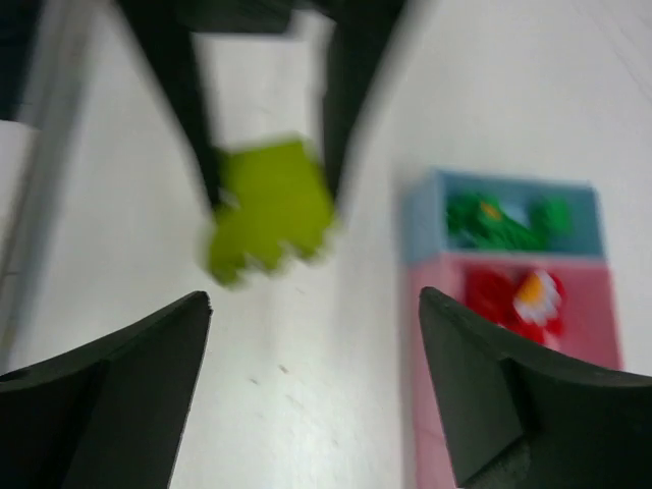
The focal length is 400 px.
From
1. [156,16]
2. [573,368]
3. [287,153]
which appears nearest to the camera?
[573,368]

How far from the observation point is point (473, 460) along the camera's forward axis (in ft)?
0.323

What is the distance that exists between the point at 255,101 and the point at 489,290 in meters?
0.293

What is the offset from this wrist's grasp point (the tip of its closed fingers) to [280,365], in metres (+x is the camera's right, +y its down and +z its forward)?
(-0.036, 0.084, 0.204)

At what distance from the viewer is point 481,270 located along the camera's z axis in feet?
1.248

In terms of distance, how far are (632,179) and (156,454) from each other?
22.19 inches

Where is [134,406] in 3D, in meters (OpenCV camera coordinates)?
(-0.045, 0.037, 0.094)

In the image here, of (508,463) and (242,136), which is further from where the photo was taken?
(242,136)

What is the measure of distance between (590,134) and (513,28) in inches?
6.28

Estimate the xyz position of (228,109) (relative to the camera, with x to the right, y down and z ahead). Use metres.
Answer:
(-0.097, -0.135, 0.392)

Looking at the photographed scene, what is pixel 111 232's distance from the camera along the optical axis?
34.8 centimetres

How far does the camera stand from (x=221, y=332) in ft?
1.144

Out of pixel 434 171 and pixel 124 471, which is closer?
pixel 124 471

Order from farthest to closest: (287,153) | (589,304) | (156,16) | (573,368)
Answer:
(589,304) → (287,153) → (156,16) → (573,368)

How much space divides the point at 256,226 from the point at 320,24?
375 millimetres

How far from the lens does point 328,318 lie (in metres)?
0.370

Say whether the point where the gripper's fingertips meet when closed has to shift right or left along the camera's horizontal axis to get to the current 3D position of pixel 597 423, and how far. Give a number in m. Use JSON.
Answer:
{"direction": "right", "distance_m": 0.041}

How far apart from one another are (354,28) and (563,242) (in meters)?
0.377

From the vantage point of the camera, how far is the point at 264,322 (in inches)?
14.08

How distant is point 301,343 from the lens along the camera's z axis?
1.181ft

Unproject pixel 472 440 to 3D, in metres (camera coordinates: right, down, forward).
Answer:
(0.036, 0.048, 0.099)

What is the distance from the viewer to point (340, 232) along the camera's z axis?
0.389 meters

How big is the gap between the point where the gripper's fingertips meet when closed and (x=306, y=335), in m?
0.222

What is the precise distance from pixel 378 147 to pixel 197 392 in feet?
0.947

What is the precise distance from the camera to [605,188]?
462 millimetres

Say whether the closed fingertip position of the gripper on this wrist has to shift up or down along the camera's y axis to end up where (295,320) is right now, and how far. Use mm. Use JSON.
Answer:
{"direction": "down", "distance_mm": 47}
